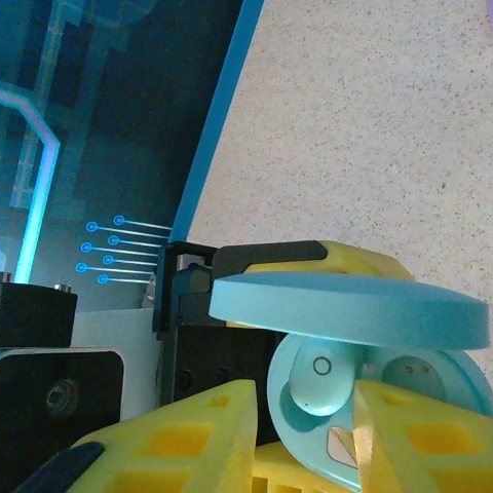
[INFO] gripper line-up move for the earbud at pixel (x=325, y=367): 0.2 inches right and 0.1 inches up.
